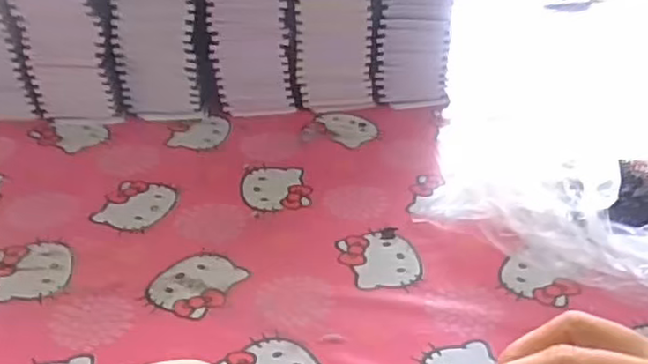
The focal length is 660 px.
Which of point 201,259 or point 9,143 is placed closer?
point 201,259

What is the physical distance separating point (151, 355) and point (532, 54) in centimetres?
87.3

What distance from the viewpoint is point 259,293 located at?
58.6 cm

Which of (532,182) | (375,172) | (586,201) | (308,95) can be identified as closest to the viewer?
(586,201)

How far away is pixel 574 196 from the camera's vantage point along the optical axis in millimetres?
609

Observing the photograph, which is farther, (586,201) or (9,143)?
(9,143)

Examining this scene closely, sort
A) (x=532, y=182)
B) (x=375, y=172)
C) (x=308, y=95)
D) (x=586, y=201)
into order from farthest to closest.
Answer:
1. (x=308, y=95)
2. (x=375, y=172)
3. (x=532, y=182)
4. (x=586, y=201)

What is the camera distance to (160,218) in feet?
2.229

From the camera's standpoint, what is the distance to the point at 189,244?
64.3 cm

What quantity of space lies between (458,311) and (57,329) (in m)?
0.338

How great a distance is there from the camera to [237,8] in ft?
2.564

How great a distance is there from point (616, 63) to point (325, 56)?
52.3 centimetres

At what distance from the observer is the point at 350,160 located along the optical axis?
0.770 meters

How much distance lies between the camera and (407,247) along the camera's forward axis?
63.7 centimetres

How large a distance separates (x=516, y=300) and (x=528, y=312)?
0.021 metres

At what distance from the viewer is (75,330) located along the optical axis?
55.0 centimetres

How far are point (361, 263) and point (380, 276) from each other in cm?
2.4

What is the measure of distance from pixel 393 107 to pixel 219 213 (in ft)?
0.980

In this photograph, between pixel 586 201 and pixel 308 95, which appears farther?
pixel 308 95

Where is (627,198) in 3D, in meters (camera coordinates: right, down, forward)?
(0.298, 0.018, 0.648)

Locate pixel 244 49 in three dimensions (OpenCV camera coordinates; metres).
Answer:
(-0.093, -0.152, 0.812)

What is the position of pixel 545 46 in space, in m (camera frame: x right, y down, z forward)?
(0.377, -0.225, 1.154)

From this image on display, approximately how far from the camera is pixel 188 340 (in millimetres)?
540
